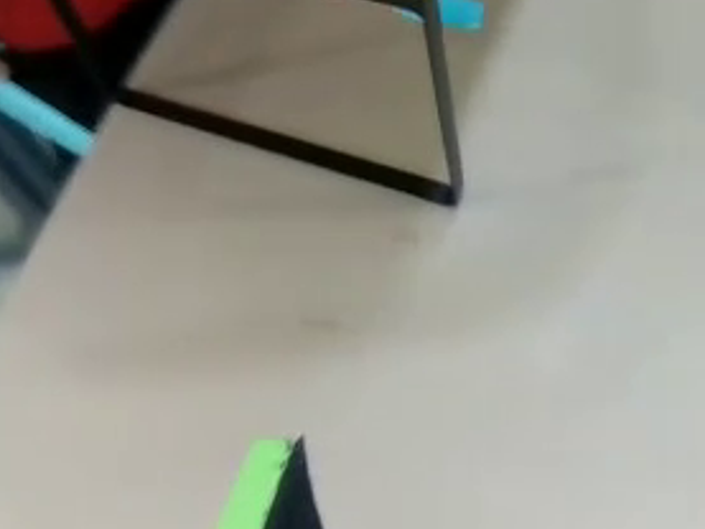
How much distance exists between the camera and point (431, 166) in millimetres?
458

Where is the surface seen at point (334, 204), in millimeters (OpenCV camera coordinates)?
(-9, -29, 459)

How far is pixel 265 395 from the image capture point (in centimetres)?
42.6

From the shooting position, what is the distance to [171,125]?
0.496 meters

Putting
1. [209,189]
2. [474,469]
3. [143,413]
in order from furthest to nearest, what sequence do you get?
1. [209,189]
2. [143,413]
3. [474,469]

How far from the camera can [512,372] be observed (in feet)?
1.343

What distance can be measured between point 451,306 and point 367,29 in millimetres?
171

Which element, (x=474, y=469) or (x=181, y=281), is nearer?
(x=474, y=469)

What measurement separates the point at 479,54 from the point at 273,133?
0.385 ft

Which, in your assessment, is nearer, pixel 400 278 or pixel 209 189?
pixel 400 278

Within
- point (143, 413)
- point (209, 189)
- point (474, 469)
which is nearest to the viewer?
point (474, 469)

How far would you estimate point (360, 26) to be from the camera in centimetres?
50.3

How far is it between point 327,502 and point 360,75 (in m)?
0.224

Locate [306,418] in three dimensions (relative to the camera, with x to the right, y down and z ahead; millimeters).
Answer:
(-22, 70, 418)

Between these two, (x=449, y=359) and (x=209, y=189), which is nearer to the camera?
(x=449, y=359)

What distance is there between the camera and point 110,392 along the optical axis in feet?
1.446

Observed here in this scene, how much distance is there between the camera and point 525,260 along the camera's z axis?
42.9 centimetres

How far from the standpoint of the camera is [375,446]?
407 millimetres

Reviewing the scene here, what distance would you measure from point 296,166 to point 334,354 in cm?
10.3

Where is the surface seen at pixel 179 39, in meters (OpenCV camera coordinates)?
(-0.104, -0.128, 0.523)

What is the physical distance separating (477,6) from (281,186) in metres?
0.147

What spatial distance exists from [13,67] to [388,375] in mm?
451

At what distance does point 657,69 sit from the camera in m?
0.457
